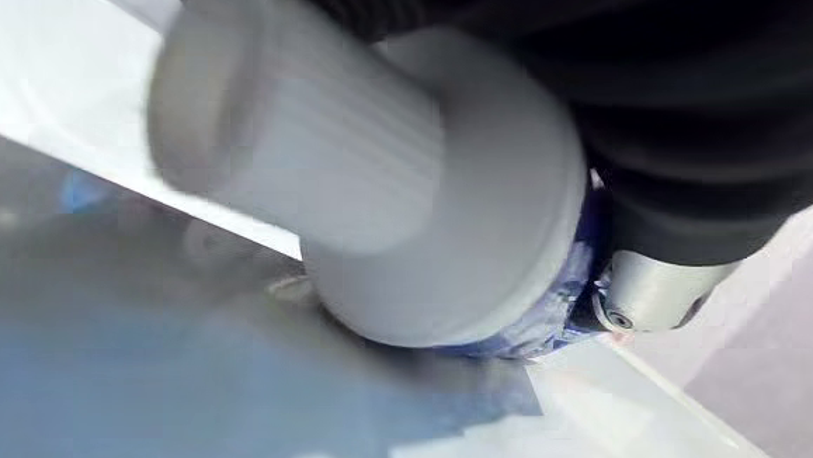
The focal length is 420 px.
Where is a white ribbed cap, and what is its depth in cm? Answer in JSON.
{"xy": [281, 120], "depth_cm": 4.9}
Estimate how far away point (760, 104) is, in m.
0.05
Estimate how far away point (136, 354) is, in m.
0.06
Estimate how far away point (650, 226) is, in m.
0.08
